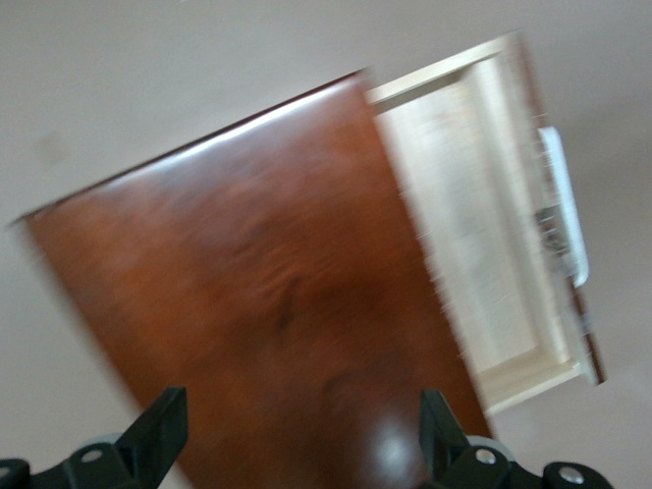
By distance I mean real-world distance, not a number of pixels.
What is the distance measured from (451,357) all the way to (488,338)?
0.443 feet

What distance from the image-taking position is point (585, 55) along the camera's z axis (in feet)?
1.565

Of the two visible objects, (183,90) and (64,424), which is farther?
(64,424)

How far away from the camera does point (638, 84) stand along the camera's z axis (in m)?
0.490

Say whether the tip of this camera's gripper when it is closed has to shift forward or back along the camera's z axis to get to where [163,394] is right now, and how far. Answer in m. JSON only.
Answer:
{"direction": "back", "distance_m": 0.023}

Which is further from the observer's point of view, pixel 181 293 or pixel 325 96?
pixel 181 293

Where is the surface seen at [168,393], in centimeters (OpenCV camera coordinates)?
(-5.8, 5.2, 14.2)

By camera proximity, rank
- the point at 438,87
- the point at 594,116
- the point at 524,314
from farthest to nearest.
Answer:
the point at 594,116 → the point at 524,314 → the point at 438,87

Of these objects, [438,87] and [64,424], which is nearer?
[438,87]

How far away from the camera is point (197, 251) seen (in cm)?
27.8

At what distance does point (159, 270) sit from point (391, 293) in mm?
170

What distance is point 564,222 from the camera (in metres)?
0.331

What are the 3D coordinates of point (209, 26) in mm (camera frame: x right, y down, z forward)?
(-132, -245, 433)

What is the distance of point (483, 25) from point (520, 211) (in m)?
0.251

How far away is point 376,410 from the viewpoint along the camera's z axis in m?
0.325

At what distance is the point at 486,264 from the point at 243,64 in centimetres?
34.6

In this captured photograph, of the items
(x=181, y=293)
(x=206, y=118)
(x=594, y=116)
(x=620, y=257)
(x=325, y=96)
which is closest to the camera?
(x=325, y=96)

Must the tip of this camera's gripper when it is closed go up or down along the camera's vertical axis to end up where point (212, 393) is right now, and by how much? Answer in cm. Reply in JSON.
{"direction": "down", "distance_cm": 5.0}

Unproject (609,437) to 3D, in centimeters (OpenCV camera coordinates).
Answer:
(44.4, 29.9, 62.0)

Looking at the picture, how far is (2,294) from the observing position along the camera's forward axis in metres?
0.480

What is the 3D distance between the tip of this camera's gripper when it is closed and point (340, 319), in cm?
13.9

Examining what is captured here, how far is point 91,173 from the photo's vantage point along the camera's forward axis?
18.00 inches

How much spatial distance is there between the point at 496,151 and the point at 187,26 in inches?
13.86

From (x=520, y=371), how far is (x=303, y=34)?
440 mm

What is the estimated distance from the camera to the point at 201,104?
0.451 meters

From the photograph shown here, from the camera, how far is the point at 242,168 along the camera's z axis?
0.268 meters

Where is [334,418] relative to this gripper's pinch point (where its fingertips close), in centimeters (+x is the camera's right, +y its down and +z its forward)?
(1.5, 7.7, 15.9)
